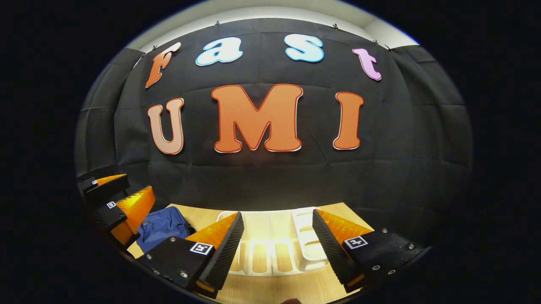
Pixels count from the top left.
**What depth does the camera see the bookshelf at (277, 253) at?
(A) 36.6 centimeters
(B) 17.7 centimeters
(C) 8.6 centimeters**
(A) 36.6 centimeters

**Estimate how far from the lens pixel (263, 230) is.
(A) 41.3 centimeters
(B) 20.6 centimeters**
(A) 41.3 centimeters

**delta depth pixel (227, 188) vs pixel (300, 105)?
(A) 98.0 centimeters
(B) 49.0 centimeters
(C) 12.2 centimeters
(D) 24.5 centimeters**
(C) 12.2 centimeters

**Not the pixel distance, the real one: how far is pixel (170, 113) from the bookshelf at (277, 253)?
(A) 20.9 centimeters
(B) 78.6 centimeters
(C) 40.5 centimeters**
(B) 78.6 centimeters

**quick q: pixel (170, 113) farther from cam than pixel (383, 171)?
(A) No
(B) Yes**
(A) No

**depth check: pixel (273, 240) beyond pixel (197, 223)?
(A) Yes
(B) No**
(B) No

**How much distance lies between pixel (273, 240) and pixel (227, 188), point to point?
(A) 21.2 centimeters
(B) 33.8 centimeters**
(B) 33.8 centimeters

